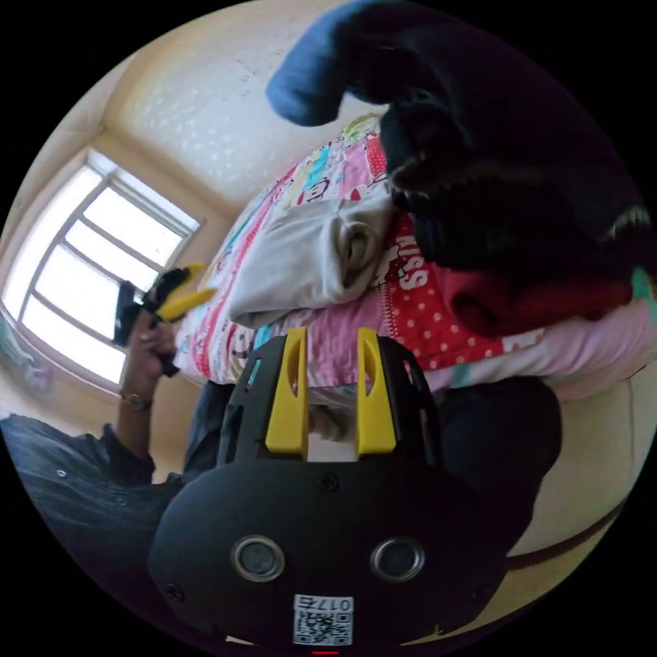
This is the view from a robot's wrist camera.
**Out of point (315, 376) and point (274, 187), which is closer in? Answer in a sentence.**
Of the two, point (315, 376) and point (274, 187), the one nearest the camera is point (315, 376).

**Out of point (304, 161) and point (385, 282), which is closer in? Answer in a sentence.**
Of the two, point (304, 161) and point (385, 282), the one nearest the camera is point (385, 282).

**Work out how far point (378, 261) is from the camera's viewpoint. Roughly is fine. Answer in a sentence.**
The picture puts point (378, 261) at a depth of 330 mm.

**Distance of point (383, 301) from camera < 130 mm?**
nope

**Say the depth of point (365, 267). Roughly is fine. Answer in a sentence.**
Point (365, 267) sits 319 mm from the camera.

